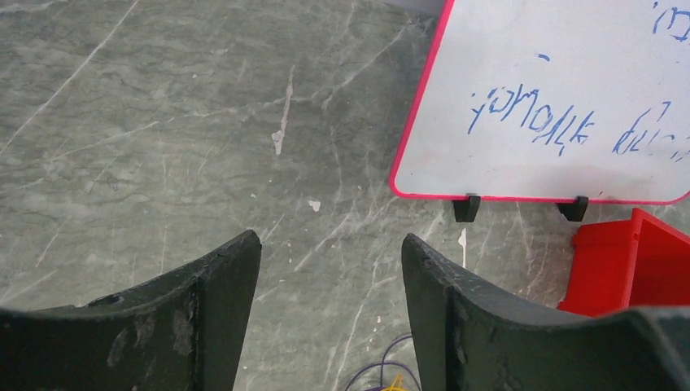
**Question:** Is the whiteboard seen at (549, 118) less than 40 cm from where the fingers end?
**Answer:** yes

